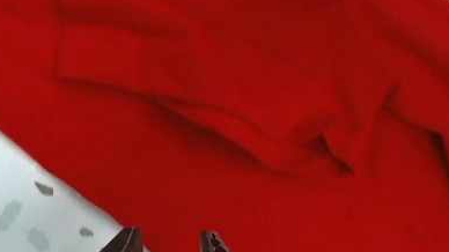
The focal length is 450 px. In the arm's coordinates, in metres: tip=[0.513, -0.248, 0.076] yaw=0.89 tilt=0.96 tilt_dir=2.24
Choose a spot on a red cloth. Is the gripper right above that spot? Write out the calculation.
Red cloth: pixel (280, 55)
Going straight down, the gripper lands at: (135, 227)
Gap right in the image ≈ 0.072 m
Gap up in the image ≈ 0.087 m
Image right, in the arm's axes = (cos(yaw), sin(yaw)) = (cos(0.89), sin(0.89)) = (0.629, 0.777)
Image up, in the arm's axes = (-sin(yaw), cos(yaw)) = (-0.777, 0.629)
Move = gap right × image right + gap up × image up = 0.072 × (0.629, 0.777) + 0.087 × (-0.777, 0.629) = (-0.022, 0.111) m
New position = tip + move = (0.513, -0.248) + (-0.022, 0.111) = (0.491, -0.137) m
Length of the move = √((-0.022)² + 0.111²) = 0.113 m
Lined up (within 0.02 m)? 0.113 ≥ 0.02, so no
